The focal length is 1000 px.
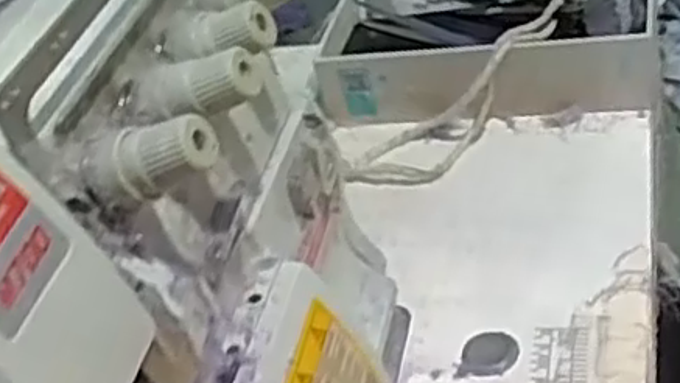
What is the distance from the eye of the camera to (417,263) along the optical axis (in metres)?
0.520

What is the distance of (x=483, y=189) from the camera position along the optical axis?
564 millimetres

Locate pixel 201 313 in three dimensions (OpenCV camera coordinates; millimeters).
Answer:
(-44, 39, 327)

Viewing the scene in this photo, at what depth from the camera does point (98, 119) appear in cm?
31.7

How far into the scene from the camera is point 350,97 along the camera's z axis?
2.035ft

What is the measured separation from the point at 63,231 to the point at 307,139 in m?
0.180

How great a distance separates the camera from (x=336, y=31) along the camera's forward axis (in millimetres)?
663

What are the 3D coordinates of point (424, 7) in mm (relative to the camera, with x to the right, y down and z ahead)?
(56, -123, 665)

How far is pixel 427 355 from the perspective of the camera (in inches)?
18.71

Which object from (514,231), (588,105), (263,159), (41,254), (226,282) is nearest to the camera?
(41,254)

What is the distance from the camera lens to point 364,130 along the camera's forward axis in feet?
2.062

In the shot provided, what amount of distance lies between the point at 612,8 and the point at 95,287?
423mm

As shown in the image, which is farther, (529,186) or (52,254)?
(529,186)

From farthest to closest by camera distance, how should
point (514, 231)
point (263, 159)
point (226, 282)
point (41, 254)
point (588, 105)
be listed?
point (588, 105), point (514, 231), point (263, 159), point (226, 282), point (41, 254)

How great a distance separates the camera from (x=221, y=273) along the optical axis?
364 mm

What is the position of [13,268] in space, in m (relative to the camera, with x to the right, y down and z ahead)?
(-0.077, 0.018, 0.247)

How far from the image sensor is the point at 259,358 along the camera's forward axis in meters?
0.353

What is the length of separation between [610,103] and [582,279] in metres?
0.145

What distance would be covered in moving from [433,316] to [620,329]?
0.296ft

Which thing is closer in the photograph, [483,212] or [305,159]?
[305,159]

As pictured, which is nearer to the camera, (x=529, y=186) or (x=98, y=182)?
(x=98, y=182)

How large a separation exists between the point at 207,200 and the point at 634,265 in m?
0.238

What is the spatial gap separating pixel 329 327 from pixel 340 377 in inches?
0.76
